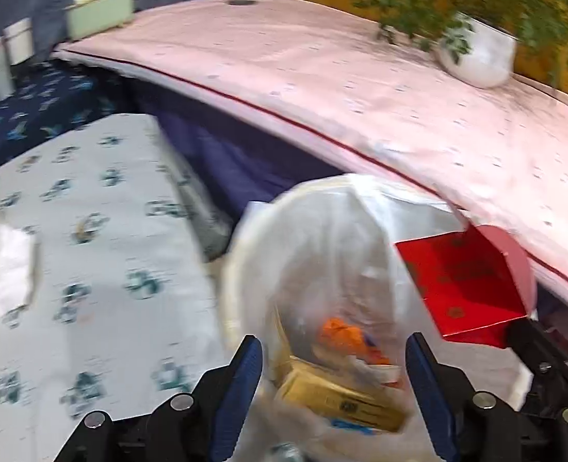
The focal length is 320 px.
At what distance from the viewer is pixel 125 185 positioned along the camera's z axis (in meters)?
0.290

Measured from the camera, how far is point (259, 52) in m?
0.464

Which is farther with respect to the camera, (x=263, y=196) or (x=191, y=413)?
(x=263, y=196)

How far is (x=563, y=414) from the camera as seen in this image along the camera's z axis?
47mm

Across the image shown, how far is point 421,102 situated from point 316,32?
0.336 metres

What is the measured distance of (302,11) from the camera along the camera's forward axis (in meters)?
0.760

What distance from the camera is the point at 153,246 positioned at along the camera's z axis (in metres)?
0.242

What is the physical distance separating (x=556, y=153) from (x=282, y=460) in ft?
1.876

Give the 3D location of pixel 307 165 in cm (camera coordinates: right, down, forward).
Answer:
(3.8, -11.4, 54.2)

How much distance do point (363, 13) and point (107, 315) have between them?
3.299 ft

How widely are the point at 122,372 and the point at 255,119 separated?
29.1 centimetres

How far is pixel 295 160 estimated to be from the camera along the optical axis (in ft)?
1.822

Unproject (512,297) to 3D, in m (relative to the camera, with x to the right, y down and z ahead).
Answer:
(0.110, 0.031, 0.123)

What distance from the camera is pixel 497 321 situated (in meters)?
0.119

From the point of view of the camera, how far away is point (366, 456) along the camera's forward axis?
13.7 centimetres

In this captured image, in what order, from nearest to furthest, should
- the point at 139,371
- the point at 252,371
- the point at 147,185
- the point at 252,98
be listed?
the point at 252,371 < the point at 139,371 < the point at 147,185 < the point at 252,98

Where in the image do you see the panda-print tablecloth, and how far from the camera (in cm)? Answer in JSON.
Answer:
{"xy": [99, 333], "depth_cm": 19.0}

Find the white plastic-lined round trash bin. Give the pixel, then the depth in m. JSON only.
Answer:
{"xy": [248, 282], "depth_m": 0.231}

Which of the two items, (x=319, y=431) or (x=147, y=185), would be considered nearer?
(x=319, y=431)
